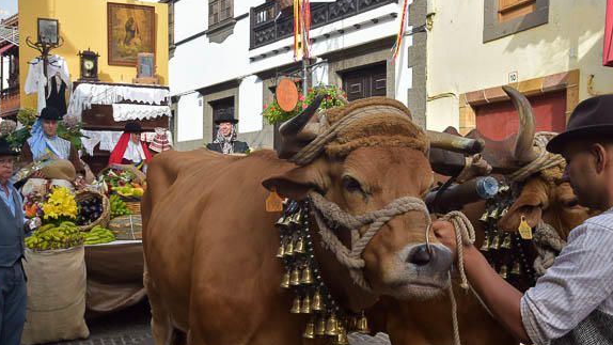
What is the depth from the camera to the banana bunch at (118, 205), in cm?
719.9
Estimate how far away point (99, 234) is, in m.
6.633
